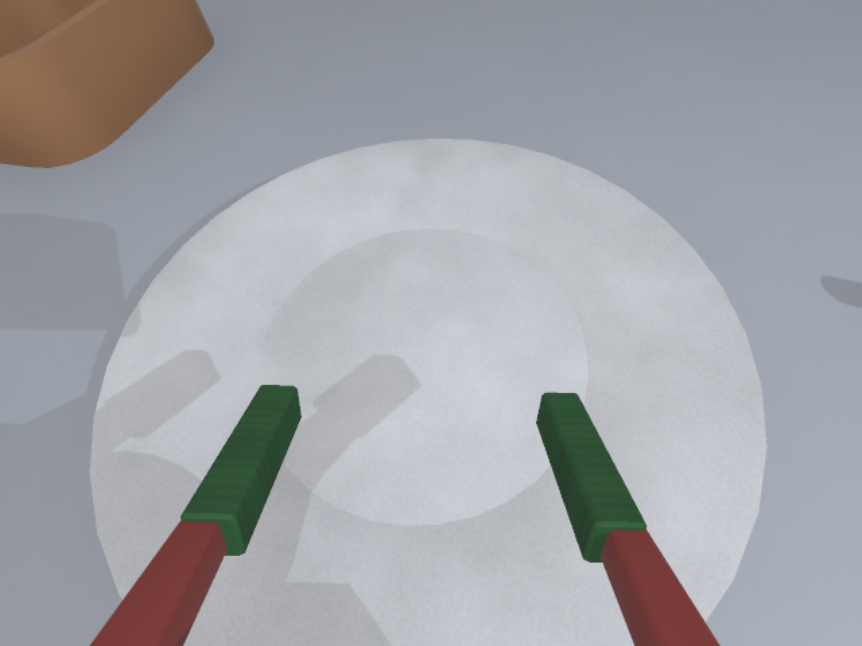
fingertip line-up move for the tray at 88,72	left 159 mm / up 69 mm
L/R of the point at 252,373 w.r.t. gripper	left
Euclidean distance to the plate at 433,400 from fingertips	39 mm
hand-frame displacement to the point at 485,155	right 24 mm / up 37 mm / forward 110 mm
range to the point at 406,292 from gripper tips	66 mm
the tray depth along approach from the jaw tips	162 mm
